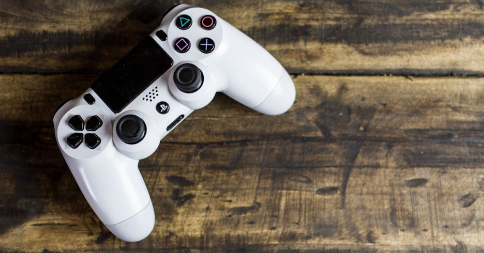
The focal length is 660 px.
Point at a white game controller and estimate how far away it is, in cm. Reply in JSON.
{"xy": [160, 107], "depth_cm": 46.7}
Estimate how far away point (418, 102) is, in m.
0.530
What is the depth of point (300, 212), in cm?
52.4
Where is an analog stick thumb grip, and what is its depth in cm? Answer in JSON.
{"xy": [188, 78], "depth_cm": 45.5}
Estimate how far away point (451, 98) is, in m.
0.530
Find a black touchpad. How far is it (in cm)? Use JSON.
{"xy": [132, 75], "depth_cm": 47.2}
